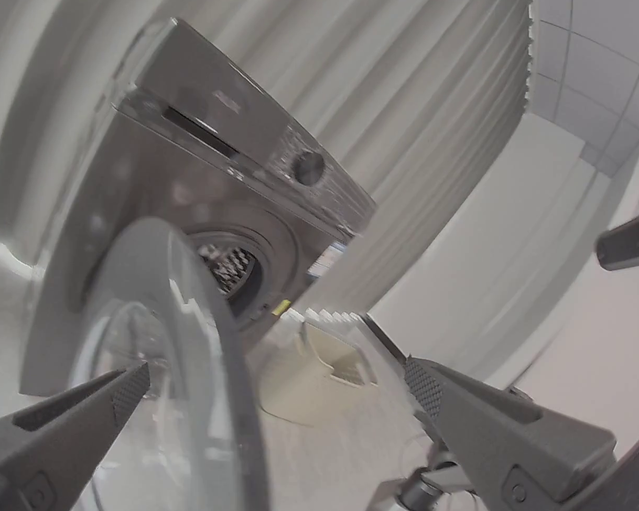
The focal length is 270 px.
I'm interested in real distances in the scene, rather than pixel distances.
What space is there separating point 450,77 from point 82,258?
1.590 metres

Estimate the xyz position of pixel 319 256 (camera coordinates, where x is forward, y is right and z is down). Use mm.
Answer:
(653, 0, 1)

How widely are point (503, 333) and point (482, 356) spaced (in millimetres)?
291

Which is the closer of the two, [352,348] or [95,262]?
[95,262]

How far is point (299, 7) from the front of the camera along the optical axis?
25.23 inches

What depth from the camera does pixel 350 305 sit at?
234.3 cm

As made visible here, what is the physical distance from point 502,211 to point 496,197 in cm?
13.8

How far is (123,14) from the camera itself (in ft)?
1.166

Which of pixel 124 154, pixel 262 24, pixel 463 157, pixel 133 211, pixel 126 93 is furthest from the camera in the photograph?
pixel 463 157

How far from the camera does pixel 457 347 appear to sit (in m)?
2.456

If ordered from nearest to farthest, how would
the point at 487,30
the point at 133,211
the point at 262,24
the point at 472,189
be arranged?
the point at 133,211
the point at 262,24
the point at 487,30
the point at 472,189

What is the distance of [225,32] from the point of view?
0.535 m

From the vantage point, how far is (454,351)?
2464 mm

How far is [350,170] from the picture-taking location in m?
1.218

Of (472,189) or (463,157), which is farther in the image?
(472,189)

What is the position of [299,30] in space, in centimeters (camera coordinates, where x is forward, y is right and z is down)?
(67.2, -3.5, -69.0)

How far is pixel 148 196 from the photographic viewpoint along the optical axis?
0.308 metres

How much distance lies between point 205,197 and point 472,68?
1616mm

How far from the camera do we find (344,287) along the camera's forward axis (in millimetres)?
2005

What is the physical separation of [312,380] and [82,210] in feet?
2.940

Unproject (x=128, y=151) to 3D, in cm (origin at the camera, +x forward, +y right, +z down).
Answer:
(25.4, -22.1, -12.1)

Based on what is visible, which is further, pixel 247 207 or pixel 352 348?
pixel 352 348

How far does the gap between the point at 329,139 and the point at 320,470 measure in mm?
1313
